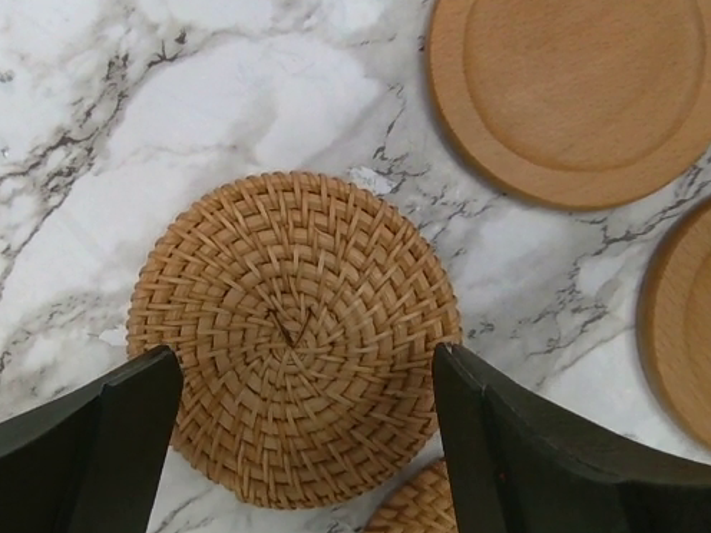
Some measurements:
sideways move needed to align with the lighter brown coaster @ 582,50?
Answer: Right: 3.2 inches
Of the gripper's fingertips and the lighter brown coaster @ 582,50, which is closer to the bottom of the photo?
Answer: The gripper's fingertips
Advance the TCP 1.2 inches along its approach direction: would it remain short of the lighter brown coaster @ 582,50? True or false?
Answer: True
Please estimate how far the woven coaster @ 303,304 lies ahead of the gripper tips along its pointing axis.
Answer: About 0.7 inches
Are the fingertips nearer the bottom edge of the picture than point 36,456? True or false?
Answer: False
